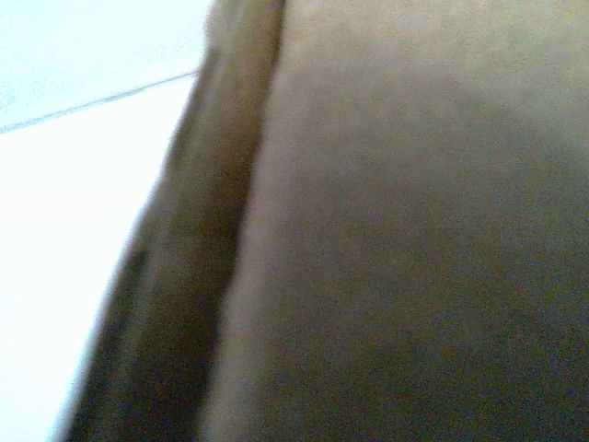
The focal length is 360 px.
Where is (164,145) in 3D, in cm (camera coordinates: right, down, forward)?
(-9.5, -5.4, 26.3)

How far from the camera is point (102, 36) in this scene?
0.29 m

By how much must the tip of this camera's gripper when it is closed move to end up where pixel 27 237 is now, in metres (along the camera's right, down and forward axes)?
(-0.165, -0.025, 0.125)

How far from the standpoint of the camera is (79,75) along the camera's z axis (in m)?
0.30

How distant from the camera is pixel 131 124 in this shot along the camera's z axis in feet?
0.92

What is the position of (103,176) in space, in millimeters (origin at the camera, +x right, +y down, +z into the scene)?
(-131, -30, 247)

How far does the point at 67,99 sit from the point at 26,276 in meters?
0.18

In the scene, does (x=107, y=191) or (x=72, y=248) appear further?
(x=107, y=191)

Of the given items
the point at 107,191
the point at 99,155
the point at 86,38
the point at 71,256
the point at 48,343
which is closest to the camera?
the point at 48,343

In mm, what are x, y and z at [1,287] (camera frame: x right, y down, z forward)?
(-163, 37, 198)

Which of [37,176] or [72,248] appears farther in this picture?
[37,176]

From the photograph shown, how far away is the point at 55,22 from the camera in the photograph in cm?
27.1

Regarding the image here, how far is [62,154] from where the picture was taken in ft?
0.86

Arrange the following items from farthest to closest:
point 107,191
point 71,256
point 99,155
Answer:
1. point 99,155
2. point 107,191
3. point 71,256

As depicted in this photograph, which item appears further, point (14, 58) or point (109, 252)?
point (14, 58)

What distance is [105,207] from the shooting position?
0.754 ft

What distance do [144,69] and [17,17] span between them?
9.1cm

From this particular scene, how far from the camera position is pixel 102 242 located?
0.21 m

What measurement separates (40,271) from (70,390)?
75 mm

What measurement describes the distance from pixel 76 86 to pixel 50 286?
195 millimetres

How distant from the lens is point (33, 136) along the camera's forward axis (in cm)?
27.9

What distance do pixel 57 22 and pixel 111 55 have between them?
42 mm

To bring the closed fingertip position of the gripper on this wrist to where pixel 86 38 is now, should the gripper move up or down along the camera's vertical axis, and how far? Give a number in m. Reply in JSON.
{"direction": "up", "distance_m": 0.181}

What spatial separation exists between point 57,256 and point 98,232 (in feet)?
0.08

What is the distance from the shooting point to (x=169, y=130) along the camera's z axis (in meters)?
0.27

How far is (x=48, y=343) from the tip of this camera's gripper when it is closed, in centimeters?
15.1
